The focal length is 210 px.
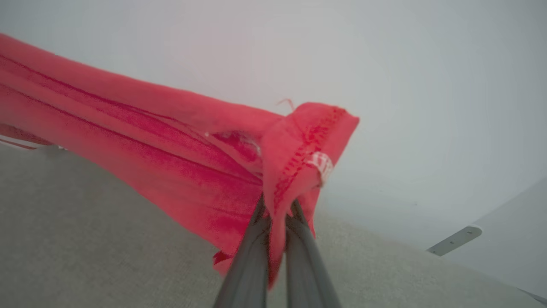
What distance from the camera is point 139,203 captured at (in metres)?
0.257

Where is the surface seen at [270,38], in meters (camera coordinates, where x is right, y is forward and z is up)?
(-0.003, 0.278, 0.150)

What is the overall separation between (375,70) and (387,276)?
0.845ft

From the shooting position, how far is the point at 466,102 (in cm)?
26.9

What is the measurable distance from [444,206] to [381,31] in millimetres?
336

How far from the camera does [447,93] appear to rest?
268mm

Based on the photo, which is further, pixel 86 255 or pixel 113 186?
pixel 113 186

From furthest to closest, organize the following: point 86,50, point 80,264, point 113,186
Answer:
1. point 86,50
2. point 113,186
3. point 80,264

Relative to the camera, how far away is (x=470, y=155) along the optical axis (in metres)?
0.311

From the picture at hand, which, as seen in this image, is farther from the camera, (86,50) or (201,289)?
(86,50)

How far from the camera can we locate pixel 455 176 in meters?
0.338

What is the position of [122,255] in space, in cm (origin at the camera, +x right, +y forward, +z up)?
(-15.0, 21.0, -10.2)

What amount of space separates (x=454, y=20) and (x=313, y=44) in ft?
0.500

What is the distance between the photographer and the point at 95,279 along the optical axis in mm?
189

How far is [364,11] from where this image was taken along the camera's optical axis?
0.236 m

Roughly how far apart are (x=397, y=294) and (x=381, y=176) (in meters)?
0.186

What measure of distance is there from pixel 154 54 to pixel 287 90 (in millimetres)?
216

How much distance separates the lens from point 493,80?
0.246 metres

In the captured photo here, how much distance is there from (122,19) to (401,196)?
54.1cm

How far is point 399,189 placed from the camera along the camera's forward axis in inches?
15.06

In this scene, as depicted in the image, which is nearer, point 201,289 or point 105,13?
point 201,289

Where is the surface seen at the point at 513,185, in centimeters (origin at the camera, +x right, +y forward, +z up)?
(40.0, 33.6, -5.4)

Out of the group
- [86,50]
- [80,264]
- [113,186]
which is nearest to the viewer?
[80,264]
